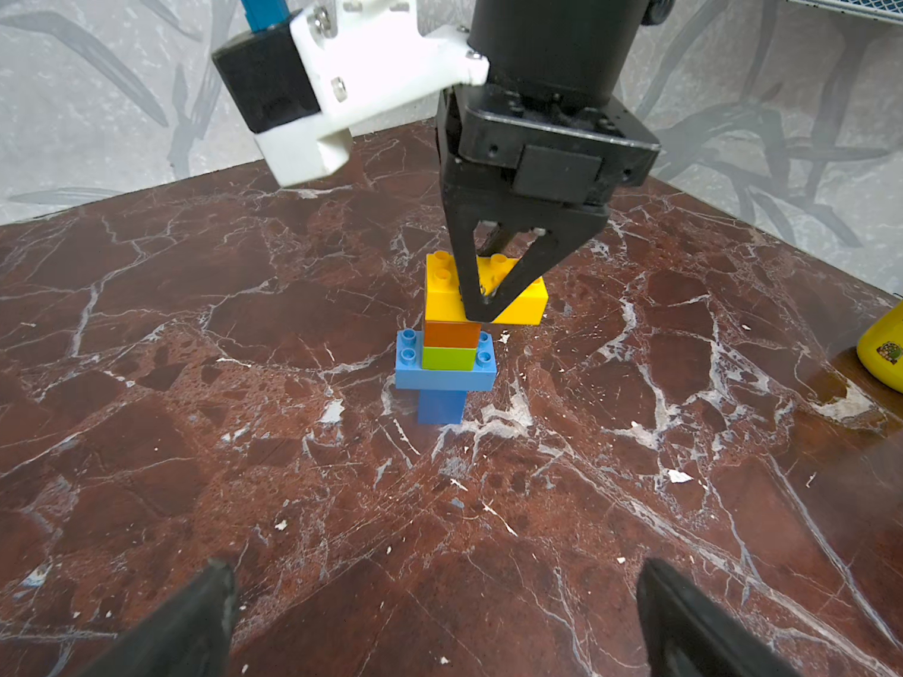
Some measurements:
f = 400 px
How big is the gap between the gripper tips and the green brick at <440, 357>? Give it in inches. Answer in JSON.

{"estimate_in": 6.1}

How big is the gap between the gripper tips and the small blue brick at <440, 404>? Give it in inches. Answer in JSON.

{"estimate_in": 7.3}

